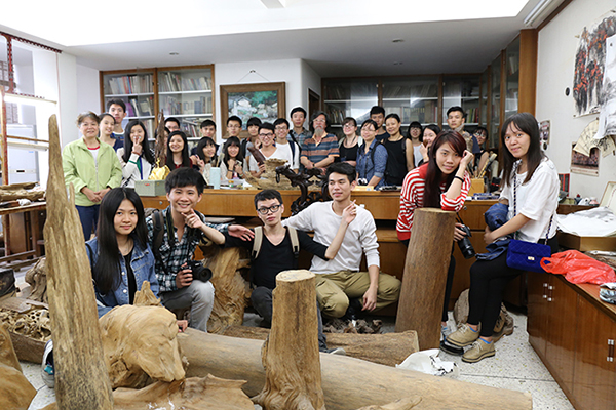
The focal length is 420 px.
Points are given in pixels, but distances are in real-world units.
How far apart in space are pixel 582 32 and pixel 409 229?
241 cm

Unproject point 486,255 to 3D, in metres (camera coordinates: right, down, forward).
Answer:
(1.00, 0.28, 2.36)

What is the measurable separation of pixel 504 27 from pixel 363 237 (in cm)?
364

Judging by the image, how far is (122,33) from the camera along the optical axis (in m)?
5.34

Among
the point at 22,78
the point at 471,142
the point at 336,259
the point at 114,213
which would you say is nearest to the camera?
the point at 114,213

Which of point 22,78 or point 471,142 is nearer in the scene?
point 471,142

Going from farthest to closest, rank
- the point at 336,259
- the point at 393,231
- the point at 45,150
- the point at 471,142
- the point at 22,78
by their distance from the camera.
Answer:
the point at 22,78 > the point at 45,150 > the point at 471,142 > the point at 393,231 > the point at 336,259

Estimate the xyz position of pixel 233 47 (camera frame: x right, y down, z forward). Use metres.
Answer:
(-1.01, -2.13, 5.70)

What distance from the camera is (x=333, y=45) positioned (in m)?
5.57

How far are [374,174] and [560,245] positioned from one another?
1.72 m

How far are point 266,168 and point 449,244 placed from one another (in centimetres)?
160

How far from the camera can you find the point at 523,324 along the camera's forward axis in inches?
110

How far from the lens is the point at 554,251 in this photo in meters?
2.31

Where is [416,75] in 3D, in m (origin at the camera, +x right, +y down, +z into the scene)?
(1.87, -2.25, 7.28)

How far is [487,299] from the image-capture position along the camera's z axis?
2375 mm

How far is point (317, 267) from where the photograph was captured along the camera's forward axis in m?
2.61

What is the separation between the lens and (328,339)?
7.16 feet

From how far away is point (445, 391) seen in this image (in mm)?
1398

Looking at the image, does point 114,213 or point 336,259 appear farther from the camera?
point 336,259

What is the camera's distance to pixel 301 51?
19.3ft

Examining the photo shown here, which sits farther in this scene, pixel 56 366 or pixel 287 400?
pixel 287 400

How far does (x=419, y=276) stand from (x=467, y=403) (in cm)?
88

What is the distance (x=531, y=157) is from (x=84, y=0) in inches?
213
